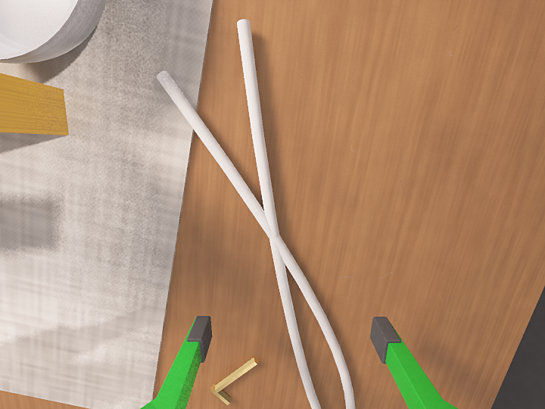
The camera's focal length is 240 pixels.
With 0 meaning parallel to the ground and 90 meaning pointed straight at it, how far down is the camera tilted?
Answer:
approximately 76 degrees
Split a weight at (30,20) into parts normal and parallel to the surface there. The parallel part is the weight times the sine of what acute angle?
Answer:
approximately 0 degrees
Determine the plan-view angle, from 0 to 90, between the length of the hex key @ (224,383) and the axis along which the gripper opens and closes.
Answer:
approximately 42 degrees
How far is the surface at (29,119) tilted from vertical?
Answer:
approximately 0 degrees
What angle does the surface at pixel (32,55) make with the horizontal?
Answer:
approximately 84 degrees
